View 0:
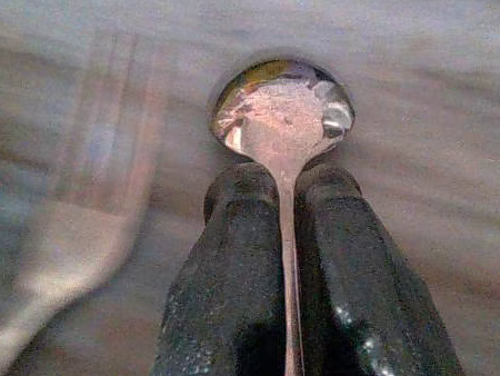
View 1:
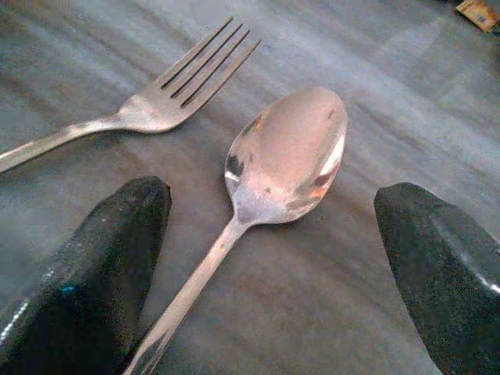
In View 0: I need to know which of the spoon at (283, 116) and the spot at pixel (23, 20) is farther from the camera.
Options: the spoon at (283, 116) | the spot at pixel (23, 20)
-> the spot at pixel (23, 20)
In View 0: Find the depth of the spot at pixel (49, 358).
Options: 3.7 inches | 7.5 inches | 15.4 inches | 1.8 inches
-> 3.7 inches
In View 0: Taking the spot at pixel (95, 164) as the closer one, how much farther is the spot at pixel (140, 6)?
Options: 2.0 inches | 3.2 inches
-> 2.0 inches
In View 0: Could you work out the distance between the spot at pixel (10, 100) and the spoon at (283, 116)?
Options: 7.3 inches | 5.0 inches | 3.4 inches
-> 3.4 inches
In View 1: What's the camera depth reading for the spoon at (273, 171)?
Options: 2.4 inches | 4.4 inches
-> 4.4 inches
